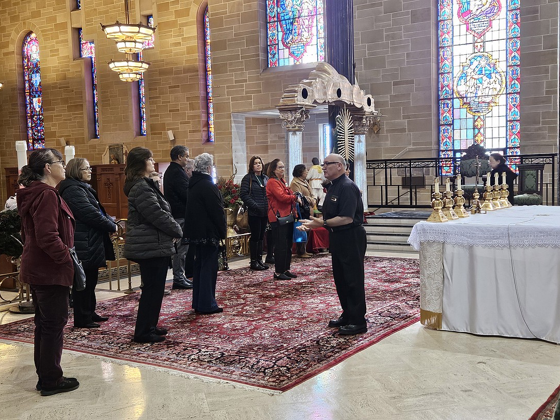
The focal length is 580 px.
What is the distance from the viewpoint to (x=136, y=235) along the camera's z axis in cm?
423

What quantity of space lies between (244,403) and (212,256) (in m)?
2.06

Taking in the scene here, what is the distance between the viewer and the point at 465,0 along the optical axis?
12.5m

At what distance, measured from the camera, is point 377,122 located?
13.3 m

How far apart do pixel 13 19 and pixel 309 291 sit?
1639cm

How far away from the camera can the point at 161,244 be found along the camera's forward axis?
4.23 m

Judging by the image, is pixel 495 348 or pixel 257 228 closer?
pixel 495 348

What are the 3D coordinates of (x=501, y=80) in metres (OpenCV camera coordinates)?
(4.69, -2.75, 12.25)

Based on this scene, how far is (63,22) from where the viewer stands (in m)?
17.2

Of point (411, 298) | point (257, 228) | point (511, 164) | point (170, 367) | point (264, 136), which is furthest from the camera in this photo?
point (264, 136)

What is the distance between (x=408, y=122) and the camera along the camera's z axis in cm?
1303

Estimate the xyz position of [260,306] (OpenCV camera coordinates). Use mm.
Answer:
(-185, 922, 5508)

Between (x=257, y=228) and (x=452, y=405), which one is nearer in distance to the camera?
(x=452, y=405)

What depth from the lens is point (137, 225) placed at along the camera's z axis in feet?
14.0

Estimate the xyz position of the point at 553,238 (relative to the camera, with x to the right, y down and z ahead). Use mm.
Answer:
(1932, 205, 4088)

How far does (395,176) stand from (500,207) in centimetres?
733

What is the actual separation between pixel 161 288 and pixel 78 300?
1.00 m

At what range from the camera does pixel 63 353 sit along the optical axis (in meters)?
4.20

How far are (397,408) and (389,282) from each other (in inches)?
136

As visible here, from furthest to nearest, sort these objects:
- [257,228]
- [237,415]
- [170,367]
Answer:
[257,228], [170,367], [237,415]

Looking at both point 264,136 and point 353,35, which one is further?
point 264,136

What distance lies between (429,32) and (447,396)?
10959 millimetres

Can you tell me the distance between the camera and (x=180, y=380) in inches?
141
